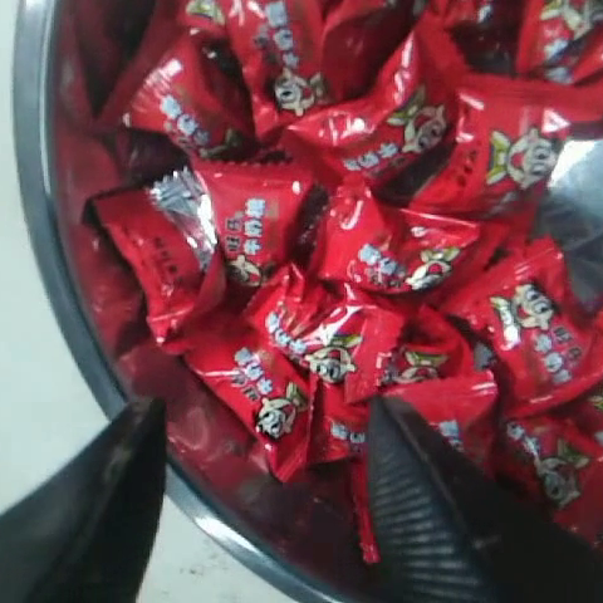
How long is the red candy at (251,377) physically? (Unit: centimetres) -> I'd put the red candy at (251,377) at 4.3 cm.
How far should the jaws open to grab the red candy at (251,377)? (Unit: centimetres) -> Looks like 1.9 cm.
